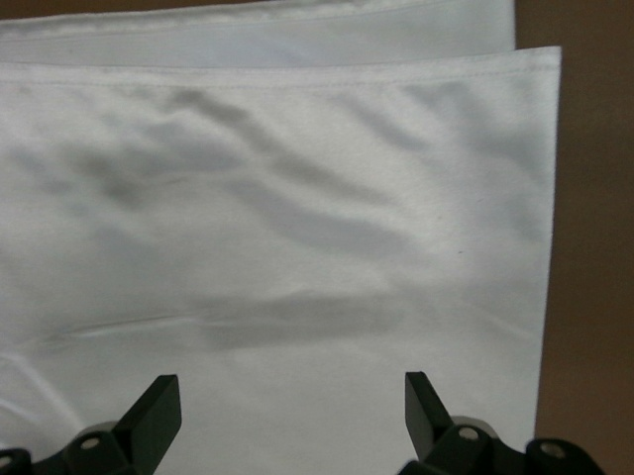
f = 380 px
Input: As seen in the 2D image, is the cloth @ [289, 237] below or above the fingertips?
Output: The cloth @ [289, 237] appears above the fingertips in the 2D image.
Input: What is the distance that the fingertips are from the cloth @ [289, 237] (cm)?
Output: The cloth @ [289, 237] is 8.5 centimeters away.
